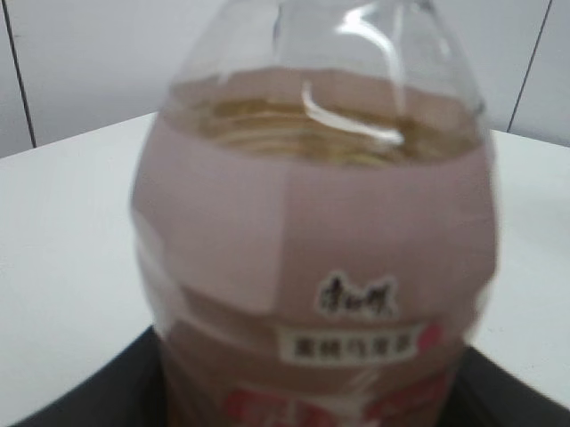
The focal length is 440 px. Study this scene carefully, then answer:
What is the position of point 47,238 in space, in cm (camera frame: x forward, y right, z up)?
(27.3, -14.6, -2.5)

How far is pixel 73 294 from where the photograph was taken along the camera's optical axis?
0.235m

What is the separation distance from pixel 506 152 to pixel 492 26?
0.535ft

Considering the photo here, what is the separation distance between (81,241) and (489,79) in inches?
19.72

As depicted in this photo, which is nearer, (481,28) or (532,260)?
(532,260)

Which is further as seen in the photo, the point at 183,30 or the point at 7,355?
the point at 183,30

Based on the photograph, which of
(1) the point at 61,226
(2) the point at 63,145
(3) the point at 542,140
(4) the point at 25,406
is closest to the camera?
(4) the point at 25,406

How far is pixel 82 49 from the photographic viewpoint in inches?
19.42

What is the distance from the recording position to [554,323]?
256mm

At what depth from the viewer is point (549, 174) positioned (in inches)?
17.14

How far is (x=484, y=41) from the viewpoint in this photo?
1.761ft

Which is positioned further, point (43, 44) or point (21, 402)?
point (43, 44)

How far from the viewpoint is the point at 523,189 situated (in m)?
0.402

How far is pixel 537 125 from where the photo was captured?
1.775 feet

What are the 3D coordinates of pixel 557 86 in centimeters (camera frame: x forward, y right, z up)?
(51.6, 31.8, 13.1)

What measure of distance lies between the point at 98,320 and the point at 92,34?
38.9cm

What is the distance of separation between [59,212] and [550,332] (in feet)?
1.030

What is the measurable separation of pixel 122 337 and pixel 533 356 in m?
0.210

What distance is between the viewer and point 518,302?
26.9cm

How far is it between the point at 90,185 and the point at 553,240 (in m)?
0.352

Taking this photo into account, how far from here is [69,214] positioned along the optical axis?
0.978 ft

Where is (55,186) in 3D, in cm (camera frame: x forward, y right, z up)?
(32.8, -17.0, 0.9)

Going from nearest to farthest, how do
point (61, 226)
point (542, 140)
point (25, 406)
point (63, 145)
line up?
point (25, 406) < point (61, 226) < point (63, 145) < point (542, 140)
